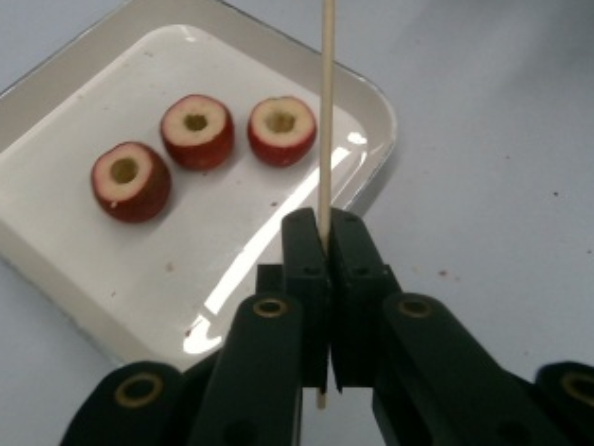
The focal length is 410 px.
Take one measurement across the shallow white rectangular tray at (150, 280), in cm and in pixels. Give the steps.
Physical size ≈ 15.0 cm
Opposite edges: (40, 290), (274, 30)
Size in pixels = √((274 - 40)² + (290 - 30)²) = 350 px
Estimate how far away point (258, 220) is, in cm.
17.0
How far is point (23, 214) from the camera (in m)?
0.172
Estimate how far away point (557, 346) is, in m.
0.152
